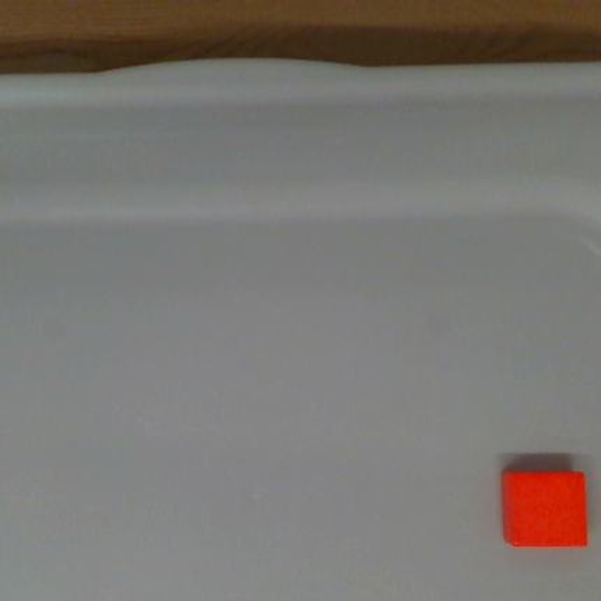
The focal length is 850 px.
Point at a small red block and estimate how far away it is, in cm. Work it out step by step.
Pixel: (545, 516)
Edge pixels: (503, 508), (586, 508)
Size in the image = 586 - 503 = 83 px
Actual size ≈ 4.7 cm
Depth = focal length * actual size / size in the image = 850 * 4.7 / 83 = 48.1 cm
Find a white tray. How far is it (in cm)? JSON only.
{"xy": [192, 338], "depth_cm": 54.1}
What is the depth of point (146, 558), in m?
0.531
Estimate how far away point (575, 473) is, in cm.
51.4
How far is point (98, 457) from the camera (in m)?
0.537
